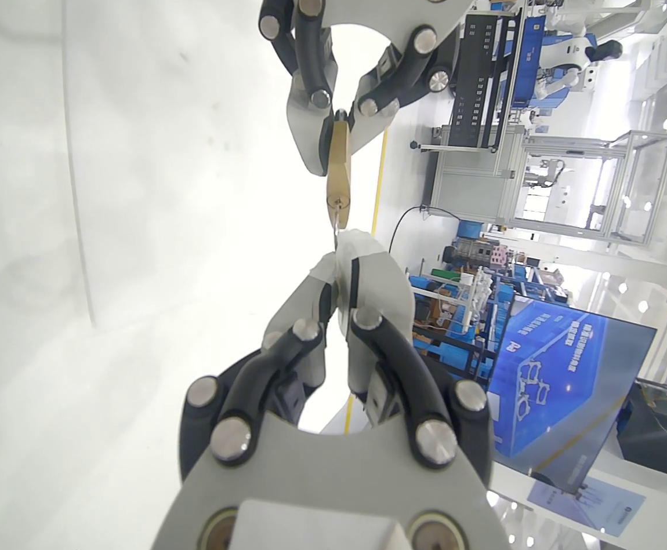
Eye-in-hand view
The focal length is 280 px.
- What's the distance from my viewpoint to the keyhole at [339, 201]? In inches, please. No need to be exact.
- It's roughly 5 in from the lens.
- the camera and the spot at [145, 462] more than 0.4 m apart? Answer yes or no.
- No.
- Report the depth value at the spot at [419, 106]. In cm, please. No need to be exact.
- The camera is 252 cm from the spot at [419, 106].
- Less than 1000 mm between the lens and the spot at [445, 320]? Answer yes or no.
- No.
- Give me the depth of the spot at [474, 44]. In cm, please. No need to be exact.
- About 225 cm from the camera.
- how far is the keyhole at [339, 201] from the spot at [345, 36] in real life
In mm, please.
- The distance is about 342 mm.
